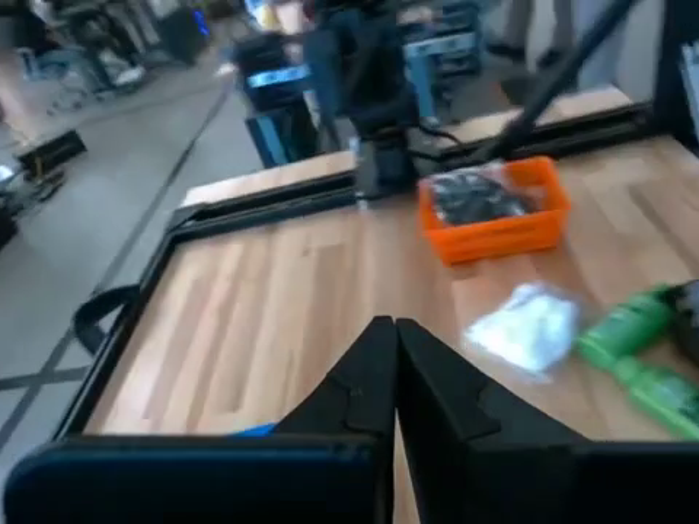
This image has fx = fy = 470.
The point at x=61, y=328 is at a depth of 226.9 cm.
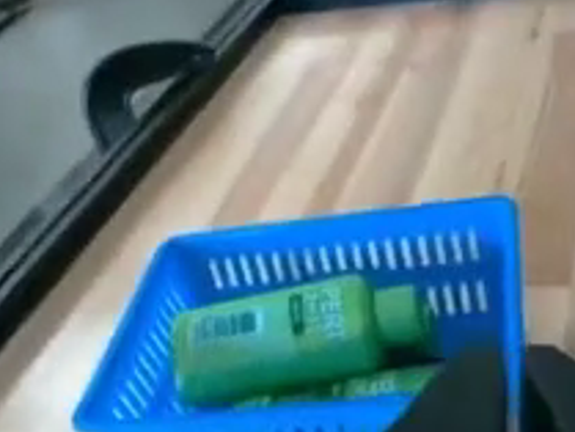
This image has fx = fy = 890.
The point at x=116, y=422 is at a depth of 31.3 cm.
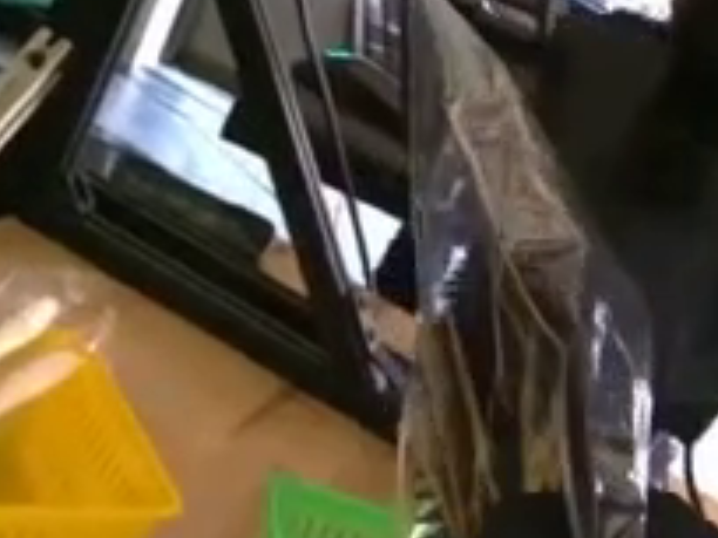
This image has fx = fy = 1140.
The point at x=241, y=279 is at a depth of 69.9 cm.
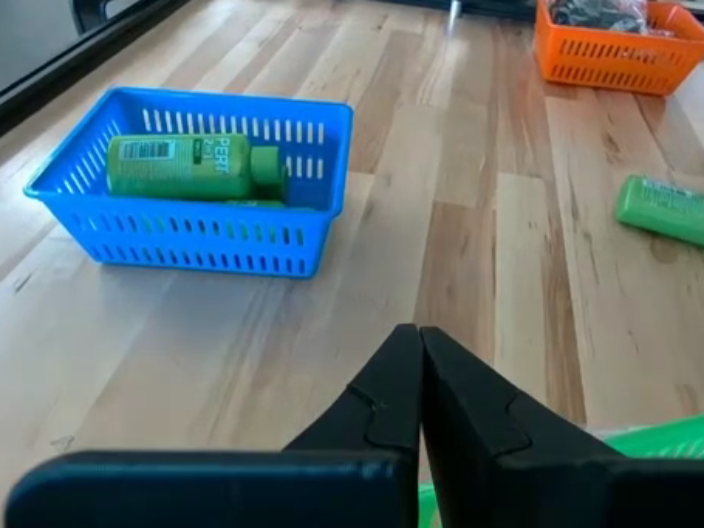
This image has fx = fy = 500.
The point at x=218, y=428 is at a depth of 22.5 cm.
